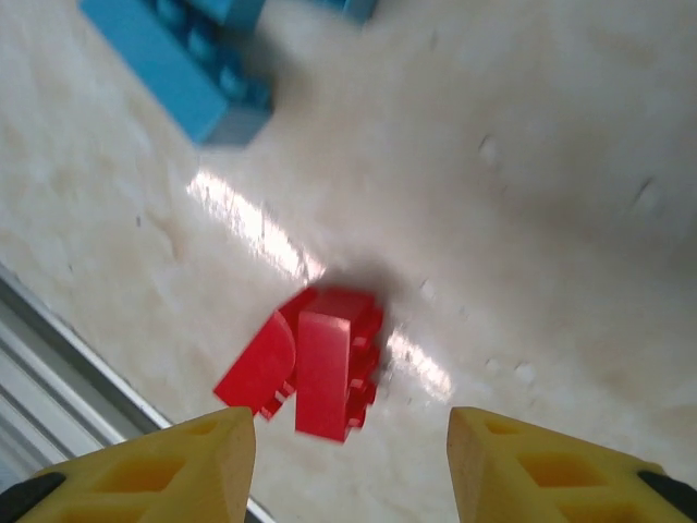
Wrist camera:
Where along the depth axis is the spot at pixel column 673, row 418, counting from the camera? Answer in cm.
15 centimeters.
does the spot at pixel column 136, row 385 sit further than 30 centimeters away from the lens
Nope.
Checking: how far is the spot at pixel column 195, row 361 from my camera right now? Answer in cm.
20 centimeters.
